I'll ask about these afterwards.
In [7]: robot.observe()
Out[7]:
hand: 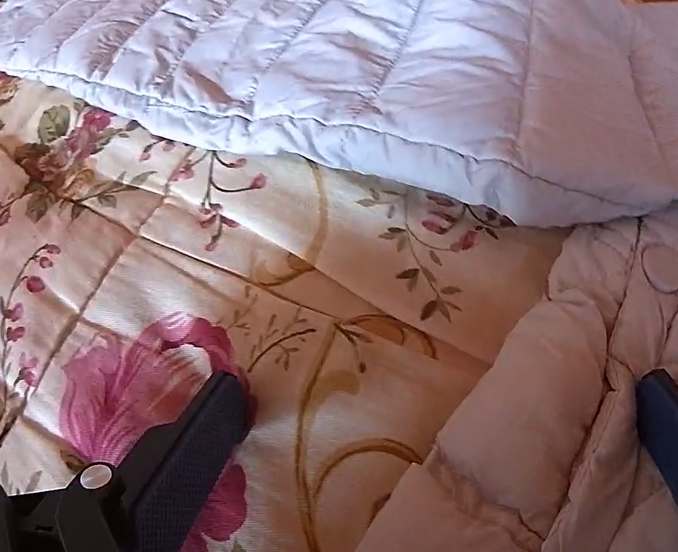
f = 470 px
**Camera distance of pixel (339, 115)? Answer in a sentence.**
From the look of it, pixel (339, 115) is 14.5 cm from the camera.

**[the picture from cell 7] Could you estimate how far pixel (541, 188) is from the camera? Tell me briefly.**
The camera is separated from pixel (541, 188) by 12.3 cm.

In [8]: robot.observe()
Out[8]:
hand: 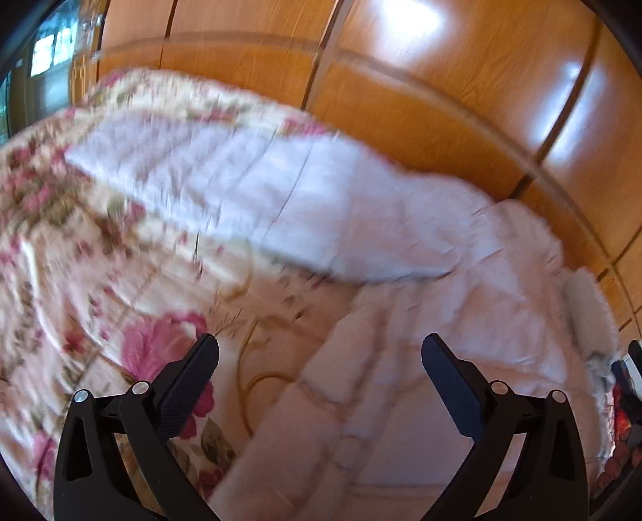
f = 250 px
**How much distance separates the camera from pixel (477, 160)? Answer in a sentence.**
The estimated depth of pixel (477, 160) from the camera is 33.2 cm.

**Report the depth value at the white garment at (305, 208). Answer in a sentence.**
The picture puts the white garment at (305, 208) at a depth of 18.8 cm.

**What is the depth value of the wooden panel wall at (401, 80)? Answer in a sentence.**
Measured from the camera, the wooden panel wall at (401, 80) is 29.7 cm away.

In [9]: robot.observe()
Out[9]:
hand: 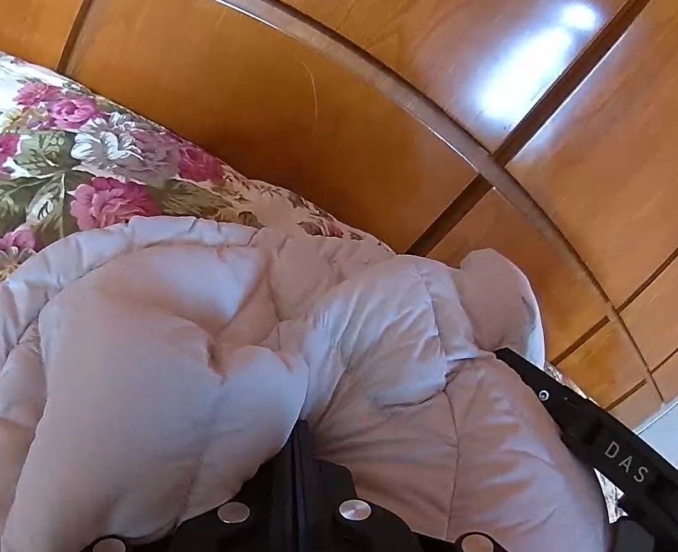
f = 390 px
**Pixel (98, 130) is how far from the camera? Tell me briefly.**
The range from the camera to pixel (98, 130) is 21.8 cm.

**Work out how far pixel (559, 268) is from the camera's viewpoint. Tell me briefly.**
The z-distance from the camera to pixel (559, 268) is 47.4 cm.

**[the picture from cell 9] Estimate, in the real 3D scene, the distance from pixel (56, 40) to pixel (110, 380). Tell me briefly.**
distance from pixel (56, 40) to pixel (110, 380) is roughly 35.0 cm

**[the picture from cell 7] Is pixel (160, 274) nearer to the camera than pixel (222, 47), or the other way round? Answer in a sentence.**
Checking pixel (222, 47) against pixel (160, 274), the one with less depth is pixel (160, 274).

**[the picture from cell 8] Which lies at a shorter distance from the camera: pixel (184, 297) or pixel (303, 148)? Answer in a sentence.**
Looking at pixel (184, 297) and pixel (303, 148), what sits nearer the lens is pixel (184, 297).

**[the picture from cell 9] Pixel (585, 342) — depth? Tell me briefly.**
The camera is separated from pixel (585, 342) by 58.5 cm.

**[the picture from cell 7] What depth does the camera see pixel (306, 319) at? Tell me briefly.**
The camera depth at pixel (306, 319) is 13.0 cm.

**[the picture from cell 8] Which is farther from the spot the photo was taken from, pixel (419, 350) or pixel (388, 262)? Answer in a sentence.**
Comparing pixel (388, 262) and pixel (419, 350), the more distant object is pixel (388, 262).

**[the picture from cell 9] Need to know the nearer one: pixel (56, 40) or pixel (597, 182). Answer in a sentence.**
The nearer to the camera, of pixel (56, 40) and pixel (597, 182), is pixel (56, 40).

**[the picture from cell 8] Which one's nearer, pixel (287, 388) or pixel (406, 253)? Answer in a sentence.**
Of pixel (287, 388) and pixel (406, 253), the shallower in depth is pixel (287, 388).

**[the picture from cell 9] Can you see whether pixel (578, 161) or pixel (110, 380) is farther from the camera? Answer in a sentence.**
Seen from the camera, of pixel (578, 161) and pixel (110, 380) the further one is pixel (578, 161).

